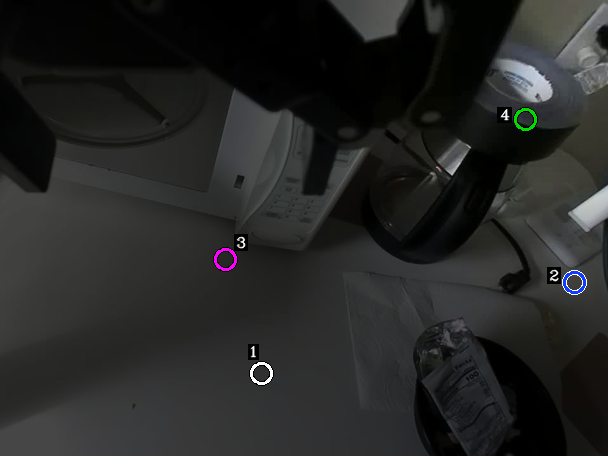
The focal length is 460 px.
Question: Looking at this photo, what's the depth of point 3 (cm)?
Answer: 60.1 cm

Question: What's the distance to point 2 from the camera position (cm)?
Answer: 78.7 cm

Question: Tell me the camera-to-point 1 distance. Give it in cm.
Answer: 53.4 cm

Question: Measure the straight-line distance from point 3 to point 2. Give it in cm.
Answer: 56.9 cm

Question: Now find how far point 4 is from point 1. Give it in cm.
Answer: 38.8 cm

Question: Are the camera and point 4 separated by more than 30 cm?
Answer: Yep

